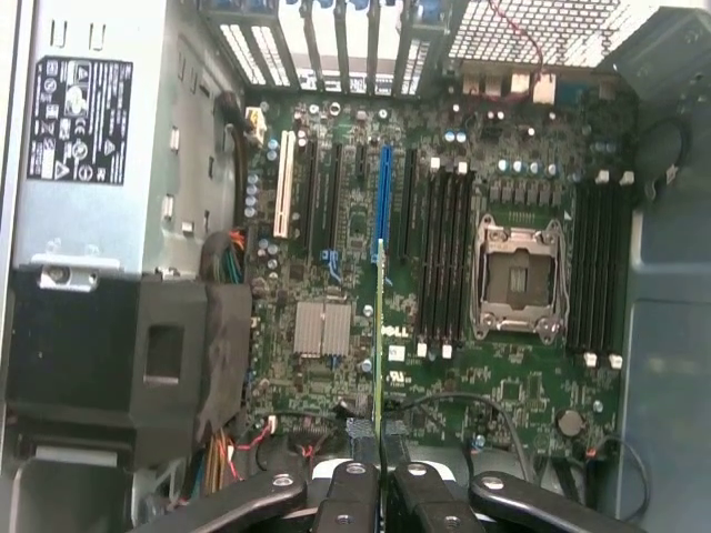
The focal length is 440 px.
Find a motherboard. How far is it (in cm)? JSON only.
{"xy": [472, 188], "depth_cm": 36.1}
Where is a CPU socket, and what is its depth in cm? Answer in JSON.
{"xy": [519, 288], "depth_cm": 36.0}
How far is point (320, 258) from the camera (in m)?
0.363
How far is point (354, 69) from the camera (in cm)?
32.5
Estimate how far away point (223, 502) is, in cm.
8.9
